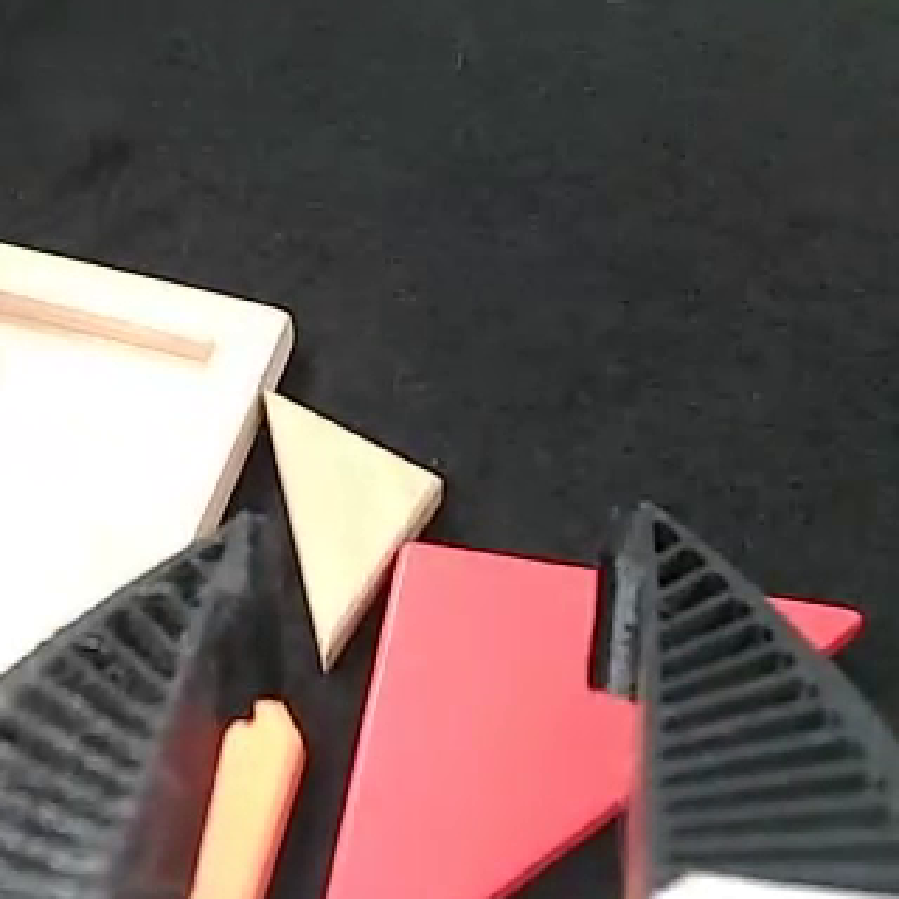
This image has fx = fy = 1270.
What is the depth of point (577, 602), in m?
0.18
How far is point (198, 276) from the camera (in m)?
0.22
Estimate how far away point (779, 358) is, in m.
0.21
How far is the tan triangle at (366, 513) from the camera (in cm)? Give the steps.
Physical span ~ 2.2 cm
Edges: (294, 530), (439, 497)
Span in pixels = sqrt((439 - 294)**2 + (530 - 497)**2) = 149 px
Depth = focal length * physical span / span in pixels = 1270 * 2.2 / 149 = 18.8 cm
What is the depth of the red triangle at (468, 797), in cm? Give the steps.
Physical span ~ 3.3 cm
Edges: (353, 773), (601, 826)
Span in pixels = sqrt((601 - 353)**2 + (826 - 773)**2) = 254 px
Depth = focal length * physical span / span in pixels = 1270 * 3.3 / 254 = 16.5 cm
